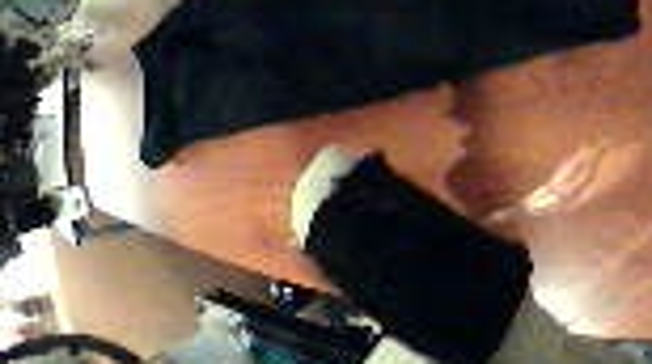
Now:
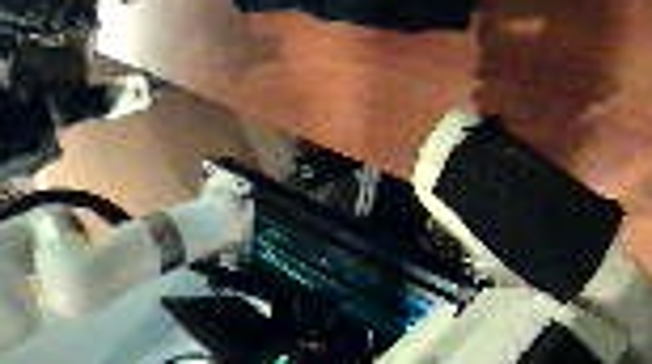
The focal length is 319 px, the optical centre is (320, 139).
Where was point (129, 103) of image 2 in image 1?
moved
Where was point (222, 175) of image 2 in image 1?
[215, 310]
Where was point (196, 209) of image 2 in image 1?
[196, 344]
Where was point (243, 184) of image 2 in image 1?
[233, 315]
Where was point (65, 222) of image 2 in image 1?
out of view
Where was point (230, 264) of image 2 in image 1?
out of view
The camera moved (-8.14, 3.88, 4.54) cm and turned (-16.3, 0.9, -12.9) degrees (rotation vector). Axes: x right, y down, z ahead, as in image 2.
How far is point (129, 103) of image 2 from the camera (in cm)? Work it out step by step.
In image 1: it moved, so can't triangulate
Depth by eye ≈ 21.5 cm
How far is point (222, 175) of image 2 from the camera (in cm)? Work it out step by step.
In image 1: (215, 310)
Lens distortion: too large to triangulate
Depth by eye ≈ 54.6 cm
